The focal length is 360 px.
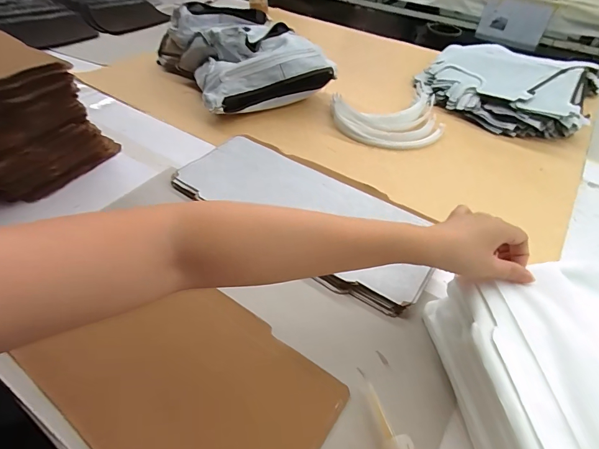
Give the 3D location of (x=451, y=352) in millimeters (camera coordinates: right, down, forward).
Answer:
(157, 133, 367)

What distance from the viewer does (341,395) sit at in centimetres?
37.7

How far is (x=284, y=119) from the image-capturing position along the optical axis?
77.6cm

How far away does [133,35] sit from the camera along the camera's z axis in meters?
1.035

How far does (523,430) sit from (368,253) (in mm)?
184

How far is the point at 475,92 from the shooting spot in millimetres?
803

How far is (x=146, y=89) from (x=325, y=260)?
73.4 centimetres

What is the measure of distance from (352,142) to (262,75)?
227mm

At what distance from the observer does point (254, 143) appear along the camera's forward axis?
0.675 meters

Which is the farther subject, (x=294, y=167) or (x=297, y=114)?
(x=297, y=114)

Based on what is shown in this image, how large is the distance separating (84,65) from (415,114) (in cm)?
83.1

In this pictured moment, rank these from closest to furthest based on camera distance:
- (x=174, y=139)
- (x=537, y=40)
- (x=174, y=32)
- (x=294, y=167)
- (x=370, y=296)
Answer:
(x=370, y=296), (x=294, y=167), (x=174, y=139), (x=174, y=32), (x=537, y=40)

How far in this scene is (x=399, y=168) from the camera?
2.277ft

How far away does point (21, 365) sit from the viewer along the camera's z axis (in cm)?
36.9

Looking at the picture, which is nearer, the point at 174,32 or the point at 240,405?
the point at 240,405

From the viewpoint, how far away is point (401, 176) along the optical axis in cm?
69.0

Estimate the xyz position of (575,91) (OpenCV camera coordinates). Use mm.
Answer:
(579, -278, 747)

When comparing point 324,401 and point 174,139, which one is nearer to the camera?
point 324,401

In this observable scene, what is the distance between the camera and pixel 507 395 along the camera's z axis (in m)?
0.292

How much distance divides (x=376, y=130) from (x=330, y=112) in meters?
0.111

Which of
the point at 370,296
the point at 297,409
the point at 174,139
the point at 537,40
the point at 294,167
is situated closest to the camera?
the point at 297,409

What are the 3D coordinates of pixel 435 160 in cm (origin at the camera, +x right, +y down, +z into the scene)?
(26.7, -12.6, 70.0)

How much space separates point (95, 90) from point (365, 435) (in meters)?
0.878
